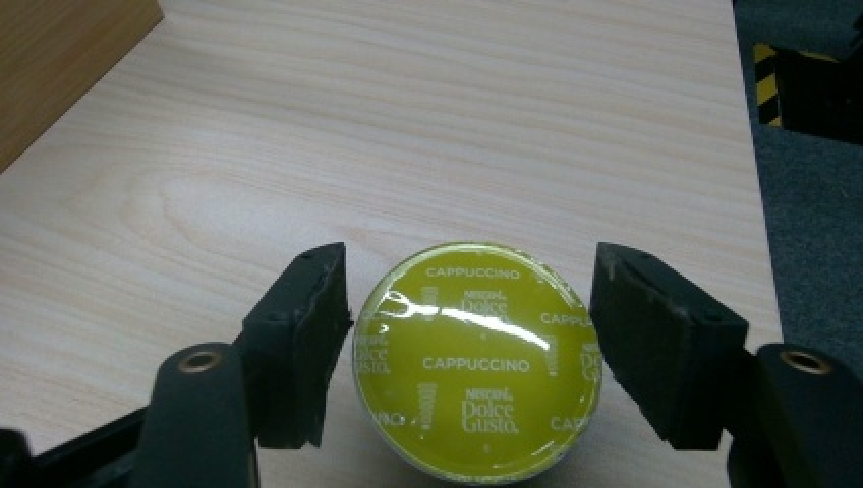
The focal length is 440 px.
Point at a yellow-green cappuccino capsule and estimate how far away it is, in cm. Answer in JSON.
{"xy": [477, 360], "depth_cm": 8.2}
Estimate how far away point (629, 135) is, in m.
0.18
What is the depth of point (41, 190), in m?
0.16
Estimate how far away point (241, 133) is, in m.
0.17
